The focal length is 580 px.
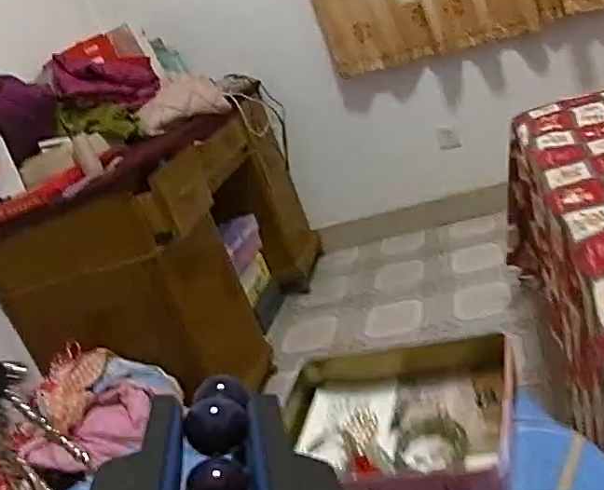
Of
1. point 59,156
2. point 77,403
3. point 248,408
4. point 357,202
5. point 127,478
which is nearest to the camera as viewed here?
point 127,478

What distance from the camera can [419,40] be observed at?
2001 mm

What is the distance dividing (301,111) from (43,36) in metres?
1.049

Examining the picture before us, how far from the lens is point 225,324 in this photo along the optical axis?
4.969 ft

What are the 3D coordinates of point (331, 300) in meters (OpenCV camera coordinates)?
(0.108, 0.201, 2.082)

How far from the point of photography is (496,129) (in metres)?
2.138

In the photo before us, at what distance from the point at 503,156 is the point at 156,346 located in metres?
1.539

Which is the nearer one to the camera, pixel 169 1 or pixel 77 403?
pixel 77 403

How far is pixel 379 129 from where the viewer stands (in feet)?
7.336

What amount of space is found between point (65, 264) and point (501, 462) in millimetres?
1245

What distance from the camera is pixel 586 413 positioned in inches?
29.30

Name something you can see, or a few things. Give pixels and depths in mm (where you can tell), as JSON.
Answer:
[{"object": "open tin", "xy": [408, 424], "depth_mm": 466}, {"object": "dark bead bracelet", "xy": [219, 483]}]

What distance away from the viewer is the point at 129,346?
1418mm

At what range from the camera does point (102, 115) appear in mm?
1548

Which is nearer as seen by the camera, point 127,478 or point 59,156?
point 127,478

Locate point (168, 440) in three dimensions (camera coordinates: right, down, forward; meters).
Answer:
(-0.024, 0.036, 0.099)

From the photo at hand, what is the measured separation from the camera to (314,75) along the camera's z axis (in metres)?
2.196

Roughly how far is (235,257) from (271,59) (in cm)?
90.1
